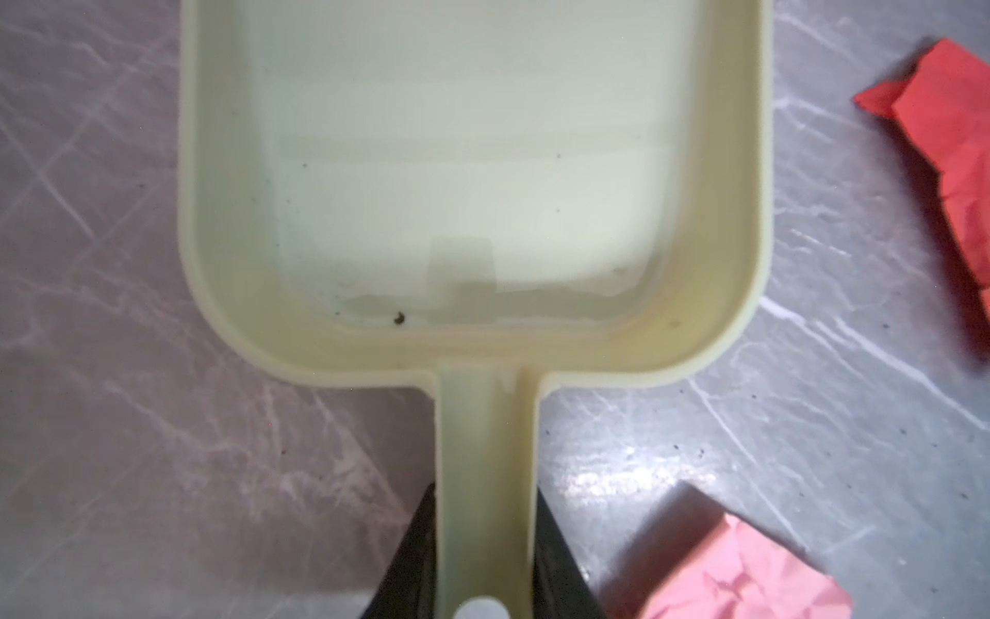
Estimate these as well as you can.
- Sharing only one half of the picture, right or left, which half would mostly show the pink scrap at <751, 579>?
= right
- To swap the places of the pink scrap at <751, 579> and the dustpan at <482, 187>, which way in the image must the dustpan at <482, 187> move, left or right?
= right
